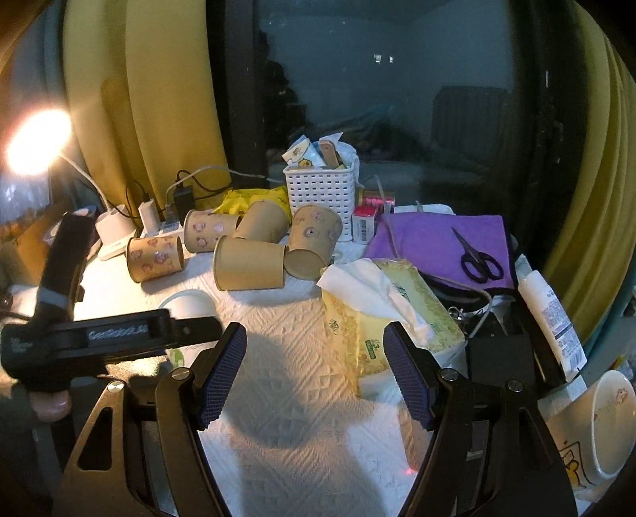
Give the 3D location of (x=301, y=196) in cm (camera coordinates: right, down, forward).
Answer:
(-2.1, -9.3, 34.7)

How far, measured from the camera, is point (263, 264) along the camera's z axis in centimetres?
27.1

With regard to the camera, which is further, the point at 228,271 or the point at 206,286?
the point at 206,286

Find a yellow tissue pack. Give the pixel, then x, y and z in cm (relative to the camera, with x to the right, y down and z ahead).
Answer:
[394, 314], at (5.8, 4.0, 17.1)

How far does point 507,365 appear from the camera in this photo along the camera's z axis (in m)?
0.148

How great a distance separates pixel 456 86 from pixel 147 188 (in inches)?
29.50

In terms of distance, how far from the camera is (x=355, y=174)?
34.5 cm

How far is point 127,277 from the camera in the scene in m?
0.325

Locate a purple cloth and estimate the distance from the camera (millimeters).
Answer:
(433, 243), 294 millimeters

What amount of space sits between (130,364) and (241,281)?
0.169 m

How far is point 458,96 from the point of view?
1.397ft

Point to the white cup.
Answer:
[189,314]

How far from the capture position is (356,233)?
0.357 m

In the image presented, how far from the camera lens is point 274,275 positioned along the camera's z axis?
27.5 centimetres

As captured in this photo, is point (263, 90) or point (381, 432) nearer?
point (381, 432)

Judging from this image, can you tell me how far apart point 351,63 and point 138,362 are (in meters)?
0.578

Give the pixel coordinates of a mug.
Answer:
[596,429]

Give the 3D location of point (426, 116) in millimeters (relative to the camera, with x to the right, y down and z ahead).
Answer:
(256, -332, 450)

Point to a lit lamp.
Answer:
(37, 143)

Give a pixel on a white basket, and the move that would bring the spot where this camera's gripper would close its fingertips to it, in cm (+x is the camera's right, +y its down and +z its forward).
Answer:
(320,193), offset (0.6, -13.2, 21.1)

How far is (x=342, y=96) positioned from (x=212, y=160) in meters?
0.277

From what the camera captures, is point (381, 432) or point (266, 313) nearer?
point (381, 432)

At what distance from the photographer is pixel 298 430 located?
15.9 cm
